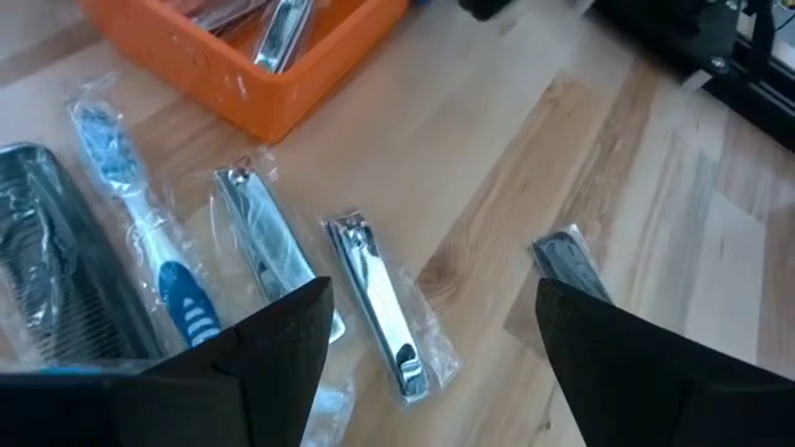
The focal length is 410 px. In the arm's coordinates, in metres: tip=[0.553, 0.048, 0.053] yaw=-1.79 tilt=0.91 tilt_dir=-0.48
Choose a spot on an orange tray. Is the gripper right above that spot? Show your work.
Orange tray: at (263, 99)
Where the gripper would land: (377, 341)
Gap right in the picture ≈ -0.056 m
Gap up in the picture ≈ 0.075 m
Picture right, in the arm's axes = (cos(yaw), sin(yaw)) = (cos(-1.79), sin(-1.79)) = (-0.217, -0.976)
Picture up, in the arm's axes = (-sin(yaw), cos(yaw)) = (0.976, -0.217)
Move = gap right × picture right + gap up × picture up = -0.056 × (-0.217, -0.976) + 0.075 × (0.976, -0.217) = (0.085, 0.038) m
Target = tip + move = (0.553, 0.048) + (0.085, 0.038) = (0.638, 0.086) m
Distance to move = √(0.085² + 0.038²) = 0.093 m
Lined up (within 0.02 m)? 0.093 ≥ 0.02, so no
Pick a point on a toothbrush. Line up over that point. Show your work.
Toothbrush: at (114, 163)
Where the gripper would land: (377, 341)
Gap right in the picture ≈ -0.108 m
Gap up in the picture ≈ 0.059 m
Picture right, in the arm's axes = (cos(yaw), sin(yaw)) = (cos(-1.79), sin(-1.79)) = (-0.217, -0.976)
Picture up, in the arm's axes = (-sin(yaw), cos(yaw)) = (0.976, -0.217)
Move = gap right × picture right + gap up × picture up = -0.108 × (-0.217, -0.976) + 0.059 × (0.976, -0.217) = (0.081, 0.093) m
Target = tip + move = (0.553, 0.048) + (0.081, 0.093) = (0.634, 0.141) m
Distance to move = √(0.081² + 0.093²) = 0.123 m
Lined up to begin with (within 0.02 m)? 0.123 ≥ 0.02, so no
